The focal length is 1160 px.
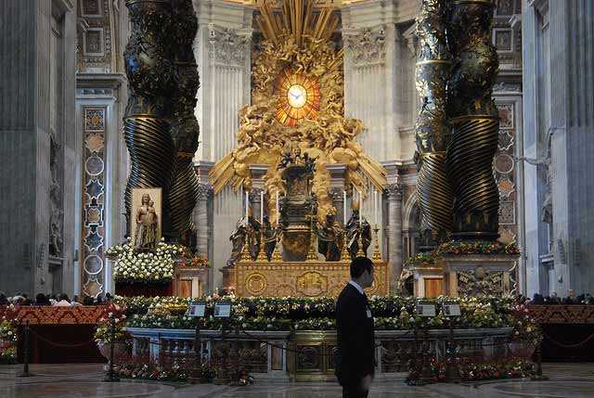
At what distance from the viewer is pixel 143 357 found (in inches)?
564

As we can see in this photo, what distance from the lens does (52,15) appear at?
1161 inches

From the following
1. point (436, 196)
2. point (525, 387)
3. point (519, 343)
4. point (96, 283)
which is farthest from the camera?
point (96, 283)

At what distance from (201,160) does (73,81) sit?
952 cm

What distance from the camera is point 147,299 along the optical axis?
50.5 feet

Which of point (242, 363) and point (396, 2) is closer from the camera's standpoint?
point (242, 363)

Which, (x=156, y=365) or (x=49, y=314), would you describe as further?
(x=49, y=314)

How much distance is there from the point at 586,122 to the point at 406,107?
1567 centimetres

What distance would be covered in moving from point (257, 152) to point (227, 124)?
1463mm

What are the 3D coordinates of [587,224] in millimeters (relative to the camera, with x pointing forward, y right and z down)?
(24656, 6187, 533)

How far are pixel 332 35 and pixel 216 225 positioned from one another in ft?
27.4

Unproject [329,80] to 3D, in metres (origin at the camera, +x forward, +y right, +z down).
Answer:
(42.09, 1.20, -4.31)

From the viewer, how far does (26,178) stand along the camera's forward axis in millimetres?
24750

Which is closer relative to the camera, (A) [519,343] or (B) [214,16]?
(A) [519,343]

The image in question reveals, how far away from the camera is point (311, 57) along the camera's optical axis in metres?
42.2

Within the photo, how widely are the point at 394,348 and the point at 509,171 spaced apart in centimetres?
2055

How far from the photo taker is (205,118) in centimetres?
4012

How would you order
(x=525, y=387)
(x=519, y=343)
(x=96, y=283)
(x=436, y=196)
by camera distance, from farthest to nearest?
(x=96, y=283) > (x=436, y=196) > (x=519, y=343) > (x=525, y=387)

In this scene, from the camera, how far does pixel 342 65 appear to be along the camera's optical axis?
138 ft

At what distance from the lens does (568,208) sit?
82.1ft

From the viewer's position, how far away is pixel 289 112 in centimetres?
4222

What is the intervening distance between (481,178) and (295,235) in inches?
827

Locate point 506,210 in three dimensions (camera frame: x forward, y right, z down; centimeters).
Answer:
(3384, 611, 33)
